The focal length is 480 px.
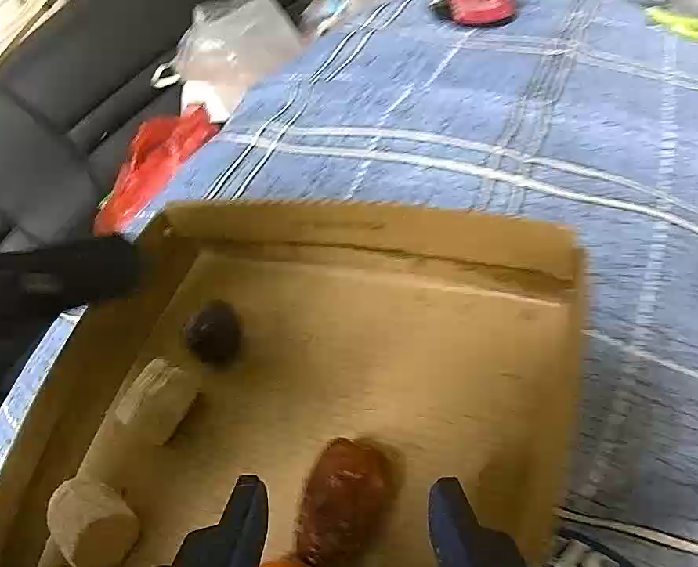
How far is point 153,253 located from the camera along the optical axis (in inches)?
9.34

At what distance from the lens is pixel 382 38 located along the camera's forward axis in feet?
1.148

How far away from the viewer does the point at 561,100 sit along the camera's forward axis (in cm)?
25.4

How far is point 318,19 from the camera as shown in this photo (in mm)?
872

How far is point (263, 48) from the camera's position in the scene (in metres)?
0.658

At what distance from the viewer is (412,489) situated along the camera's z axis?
0.495 ft

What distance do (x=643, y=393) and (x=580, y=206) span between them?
0.094m

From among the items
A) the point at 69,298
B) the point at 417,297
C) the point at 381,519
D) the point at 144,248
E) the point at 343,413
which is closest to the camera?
the point at 69,298

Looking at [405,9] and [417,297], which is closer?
[417,297]

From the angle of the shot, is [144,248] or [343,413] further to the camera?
[144,248]

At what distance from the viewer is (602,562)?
4.63 inches

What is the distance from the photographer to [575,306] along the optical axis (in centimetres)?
15.1

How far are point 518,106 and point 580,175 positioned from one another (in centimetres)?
6.7

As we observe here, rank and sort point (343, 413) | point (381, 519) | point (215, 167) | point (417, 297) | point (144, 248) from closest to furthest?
1. point (381, 519)
2. point (343, 413)
3. point (417, 297)
4. point (144, 248)
5. point (215, 167)

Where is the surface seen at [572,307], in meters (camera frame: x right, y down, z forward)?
(0.079, 0.006, 0.158)

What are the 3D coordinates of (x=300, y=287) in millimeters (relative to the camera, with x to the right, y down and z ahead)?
(-22, 2, 221)

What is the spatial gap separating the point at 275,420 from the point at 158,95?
930 millimetres

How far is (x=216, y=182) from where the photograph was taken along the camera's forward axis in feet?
0.955

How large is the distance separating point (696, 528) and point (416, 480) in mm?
102

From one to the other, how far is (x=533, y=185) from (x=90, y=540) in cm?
24.6

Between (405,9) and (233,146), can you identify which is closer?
(233,146)

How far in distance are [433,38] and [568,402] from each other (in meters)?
0.312

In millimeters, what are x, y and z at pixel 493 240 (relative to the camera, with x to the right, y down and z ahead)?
(52, -17, 171)
